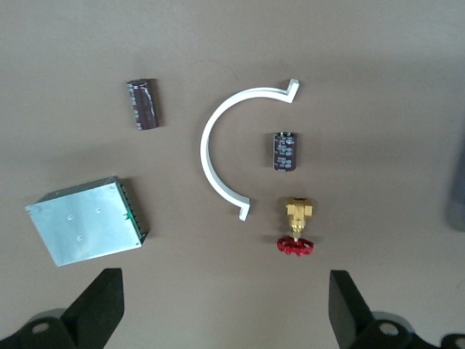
Q1. What distance is the white curved plastic clip at pixel (286, 96) from the robot's fingertips?
[A] 30.3 cm
[B] 9.4 cm
[C] 5.3 cm
[D] 16.9 cm
A1. A

Q2. Compute the lateral displacement of the dark brown electrolytic capacitor at pixel (139, 89) from the center of the fingertips.
[A] 12.3 cm right
[B] 12.3 cm left
A2. B

Q3. How far forward must the end effector still travel before its fingertips come level with the dark brown electrolytic capacitor at pixel (139, 89)?
[A] 47.9 cm
[B] 27.8 cm
A3. B

